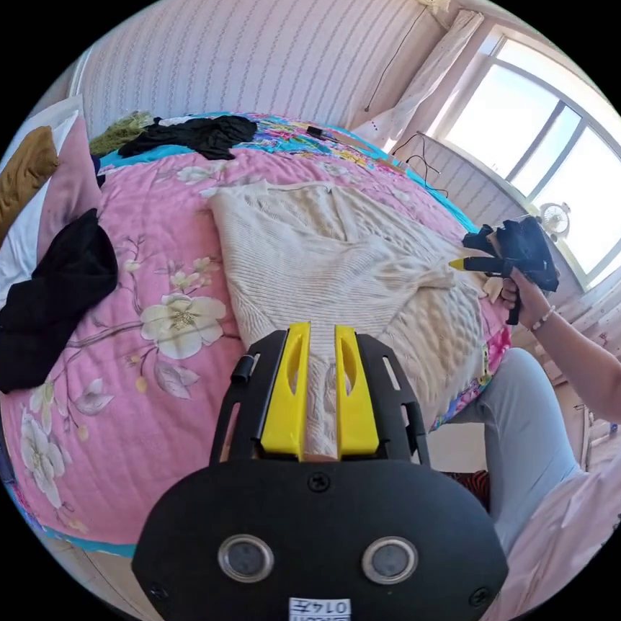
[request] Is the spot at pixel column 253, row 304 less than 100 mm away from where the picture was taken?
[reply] no
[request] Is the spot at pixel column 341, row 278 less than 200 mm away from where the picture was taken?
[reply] no
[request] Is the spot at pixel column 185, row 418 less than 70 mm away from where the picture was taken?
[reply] no
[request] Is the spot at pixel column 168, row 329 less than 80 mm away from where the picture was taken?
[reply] no
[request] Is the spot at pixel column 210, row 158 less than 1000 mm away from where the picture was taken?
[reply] yes
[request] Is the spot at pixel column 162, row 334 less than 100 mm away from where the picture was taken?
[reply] no
